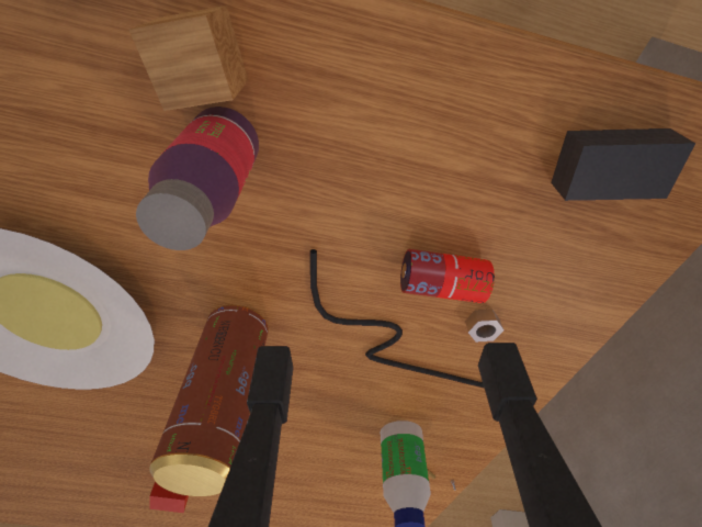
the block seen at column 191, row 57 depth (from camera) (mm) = 190
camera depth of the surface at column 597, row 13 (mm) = 795
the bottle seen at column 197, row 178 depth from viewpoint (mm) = 184
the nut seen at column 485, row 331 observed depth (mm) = 352
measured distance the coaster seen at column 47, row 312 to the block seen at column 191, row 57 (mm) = 272
